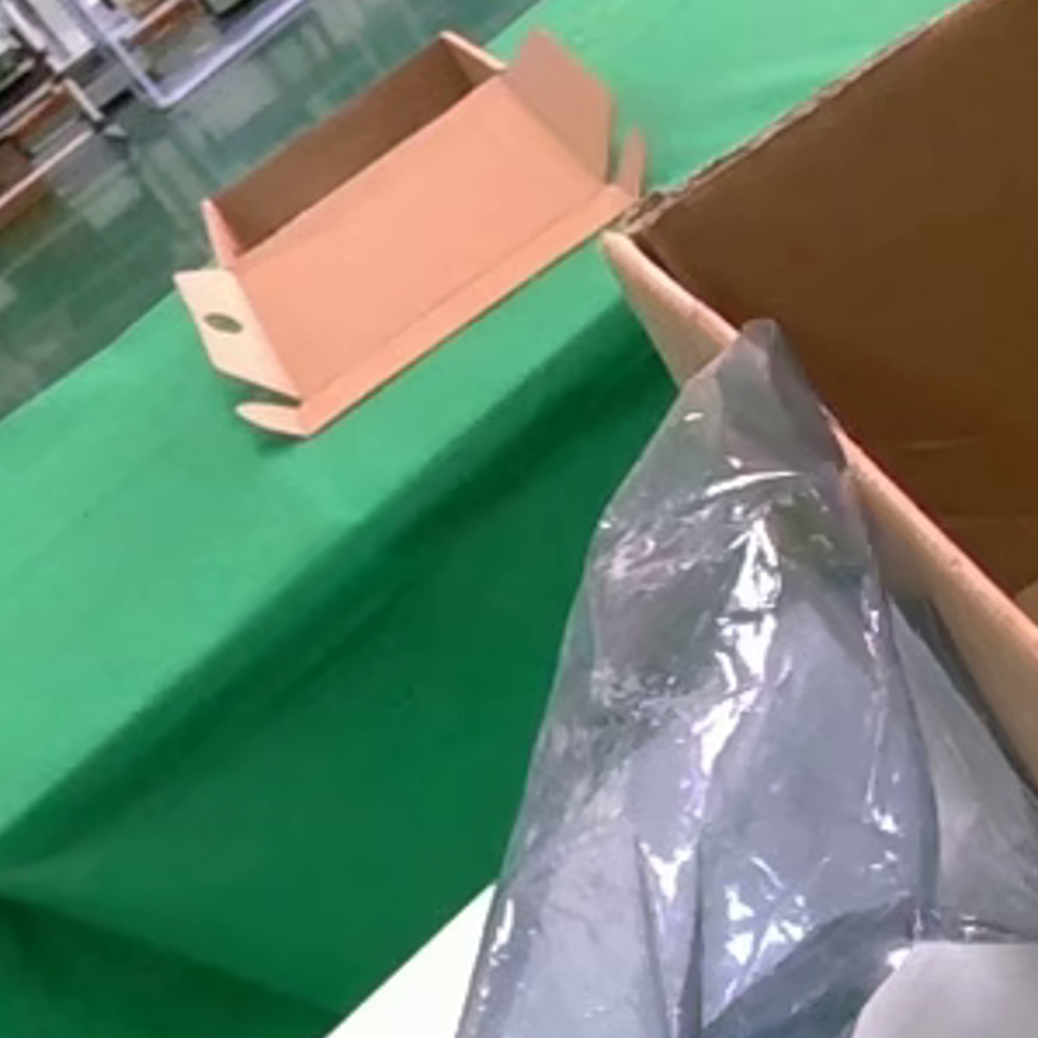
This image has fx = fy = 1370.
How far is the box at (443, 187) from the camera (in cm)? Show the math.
Real size: about 29.4 cm
Endpoints: (210, 353), (595, 80)
Apparent size = sqrt((595 - 210)^2 + (353 - 80)^2) = 472 px
Distance = focal length * real size / apparent size = 1370 * 29.4 / 472 = 85.3 cm
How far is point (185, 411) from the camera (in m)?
0.93
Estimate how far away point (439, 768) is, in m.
0.74
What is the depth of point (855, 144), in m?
0.30
